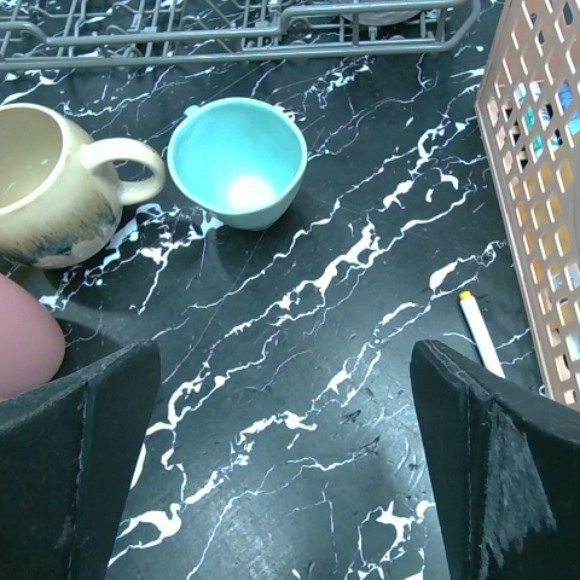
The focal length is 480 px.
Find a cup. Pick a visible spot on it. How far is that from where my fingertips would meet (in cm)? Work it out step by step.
Where the fingertips would meet: pixel (285, 348), depth ≈ 14.9 cm
Cup: pixel (27, 181), depth ≈ 34.1 cm
Ahead = object depth - fingertip depth = 34.1 - 14.9 = 19.2 cm
Right of the fingertips ≈ -19.8 cm
Down from the fingertips ≈ -9.8 cm
Straight-line distance = √(ahead² + right² + down²) = √(19.2² + (-19.8)² + (-9.8)²) = 29.3 cm
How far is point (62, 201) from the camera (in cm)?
28.8
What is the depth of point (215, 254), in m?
0.352
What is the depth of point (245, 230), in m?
0.356
